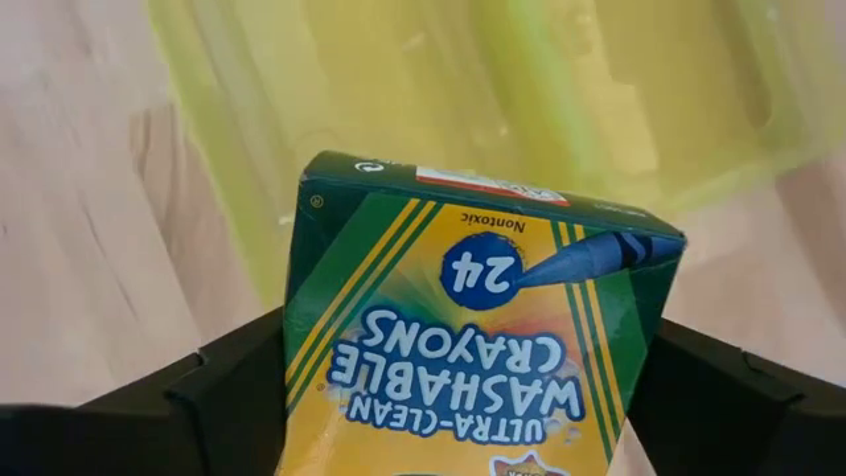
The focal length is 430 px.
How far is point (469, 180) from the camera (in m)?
0.085
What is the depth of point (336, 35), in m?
0.202
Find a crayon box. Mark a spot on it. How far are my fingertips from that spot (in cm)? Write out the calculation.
Where the fingertips would meet: at (460, 313), depth ≈ 10.9 cm
Crayon box: at (477, 317), depth ≈ 7.5 cm
Ahead = object depth - fingertip depth = 7.5 - 10.9 = -3.4 cm
Right of the fingertips ≈ 0.0 cm
Down from the fingertips ≈ -0.5 cm
Straight-line distance = √(ahead² + right² + down²) = √((-3.4)² + 0.0² + (-0.5)²) = 3.4 cm
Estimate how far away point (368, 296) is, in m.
0.074
